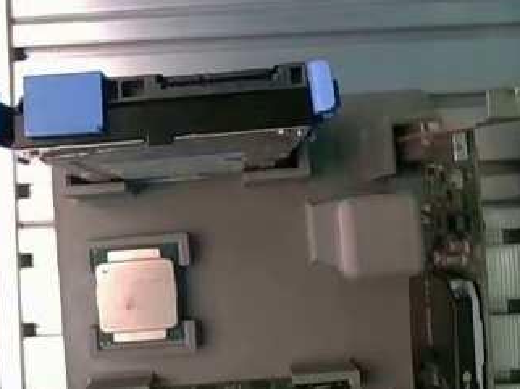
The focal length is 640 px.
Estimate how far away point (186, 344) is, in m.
0.34
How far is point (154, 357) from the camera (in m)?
0.35
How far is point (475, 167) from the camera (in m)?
0.28
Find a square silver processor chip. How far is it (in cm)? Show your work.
Position in the image: (138, 299)
Edge pixels: (97, 303), (177, 296)
Apparent size = √((177 - 97)² + (303 - 296)²) = 80 px
Physical size ≈ 4.3 cm
Depth = focal length · physical size / apparent size = 640 · 4.3 / 80 = 34.4 cm
